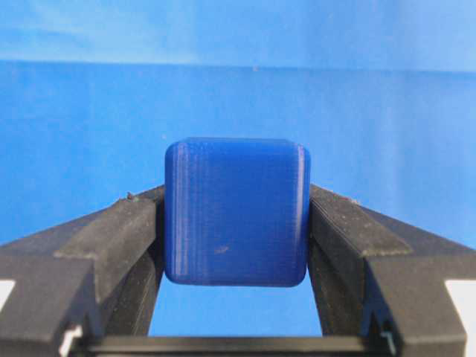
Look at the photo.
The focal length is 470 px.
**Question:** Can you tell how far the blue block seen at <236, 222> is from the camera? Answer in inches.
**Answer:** The scene depth at the blue block seen at <236, 222> is 5.1 inches.

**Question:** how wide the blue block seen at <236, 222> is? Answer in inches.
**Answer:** From the image, the width of the blue block seen at <236, 222> is estimated at 1.6 inches.

